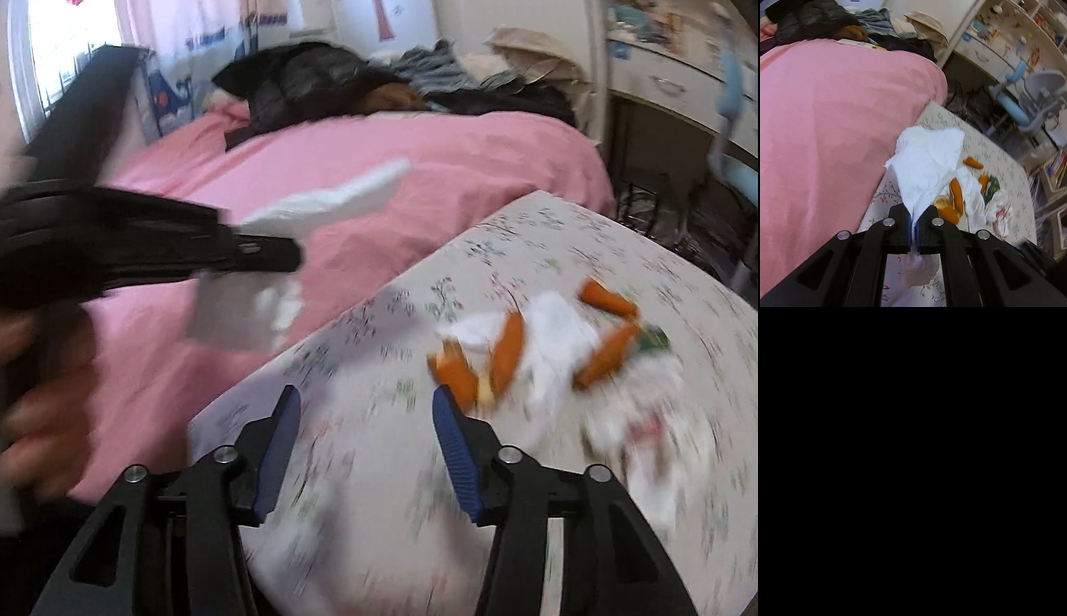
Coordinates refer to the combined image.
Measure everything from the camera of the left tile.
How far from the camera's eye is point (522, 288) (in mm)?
265

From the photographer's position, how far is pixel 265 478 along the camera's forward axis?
0.243 ft

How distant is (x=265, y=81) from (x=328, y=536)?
1157 mm

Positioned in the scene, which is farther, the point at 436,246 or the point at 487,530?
the point at 436,246

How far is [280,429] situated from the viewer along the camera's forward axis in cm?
9.5

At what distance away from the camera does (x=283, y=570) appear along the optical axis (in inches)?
4.84

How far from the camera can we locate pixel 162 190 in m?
0.564

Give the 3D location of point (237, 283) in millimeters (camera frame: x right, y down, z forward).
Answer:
(-70, -13, 147)

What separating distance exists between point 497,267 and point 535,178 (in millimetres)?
242

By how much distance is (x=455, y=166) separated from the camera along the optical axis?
37.9cm

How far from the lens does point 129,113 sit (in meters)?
0.788

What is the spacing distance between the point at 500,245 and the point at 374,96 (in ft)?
2.239

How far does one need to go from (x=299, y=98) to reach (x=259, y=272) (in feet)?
2.505

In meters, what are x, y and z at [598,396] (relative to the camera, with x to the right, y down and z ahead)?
(0.153, 0.060, 0.180)

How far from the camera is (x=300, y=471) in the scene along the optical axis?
167 mm

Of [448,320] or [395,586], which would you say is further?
[448,320]

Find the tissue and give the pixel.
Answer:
[336, 205]
